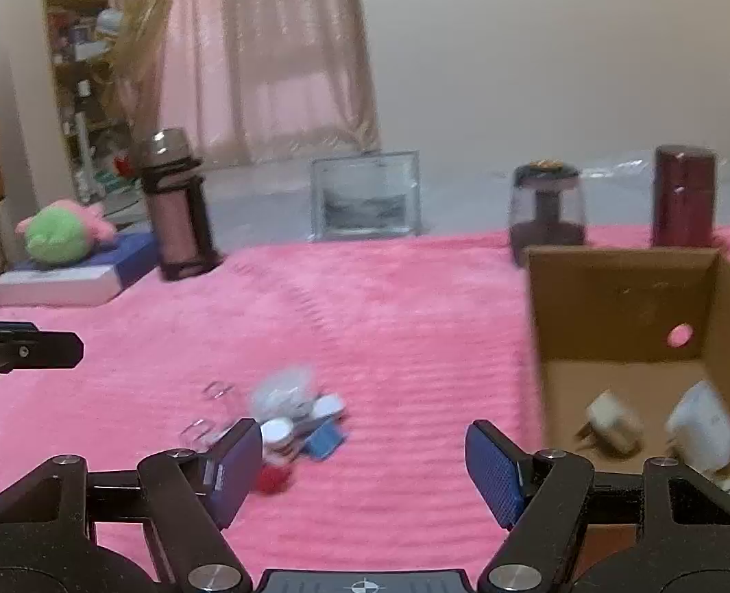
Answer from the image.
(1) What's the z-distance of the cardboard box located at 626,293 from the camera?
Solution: Its depth is about 460mm.
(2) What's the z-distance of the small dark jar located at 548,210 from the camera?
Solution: Its depth is about 724mm.
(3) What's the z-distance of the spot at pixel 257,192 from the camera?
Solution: Its depth is about 1662mm.
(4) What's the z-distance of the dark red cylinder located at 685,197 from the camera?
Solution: Its depth is about 675mm.
